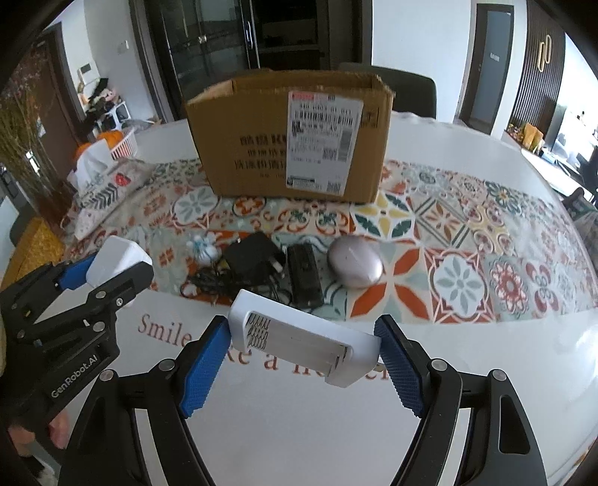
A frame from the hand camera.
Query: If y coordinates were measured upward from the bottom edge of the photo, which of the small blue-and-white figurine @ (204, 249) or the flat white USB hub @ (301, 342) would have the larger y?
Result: the small blue-and-white figurine
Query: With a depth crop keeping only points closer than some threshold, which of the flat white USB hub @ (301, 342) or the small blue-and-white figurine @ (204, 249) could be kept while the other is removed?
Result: the flat white USB hub
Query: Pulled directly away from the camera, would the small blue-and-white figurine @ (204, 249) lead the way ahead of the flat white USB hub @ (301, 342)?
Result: yes
